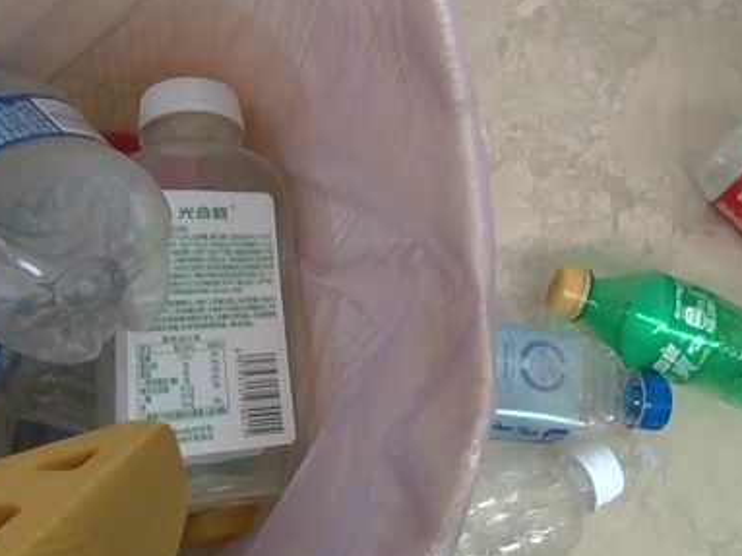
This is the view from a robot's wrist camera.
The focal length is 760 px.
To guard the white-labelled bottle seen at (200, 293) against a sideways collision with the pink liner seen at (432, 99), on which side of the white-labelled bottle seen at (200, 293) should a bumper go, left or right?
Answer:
right
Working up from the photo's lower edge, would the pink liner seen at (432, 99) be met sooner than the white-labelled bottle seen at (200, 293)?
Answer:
no
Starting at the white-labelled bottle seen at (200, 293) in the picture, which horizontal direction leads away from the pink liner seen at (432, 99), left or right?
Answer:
left
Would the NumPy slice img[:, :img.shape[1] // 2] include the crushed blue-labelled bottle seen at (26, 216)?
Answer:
yes
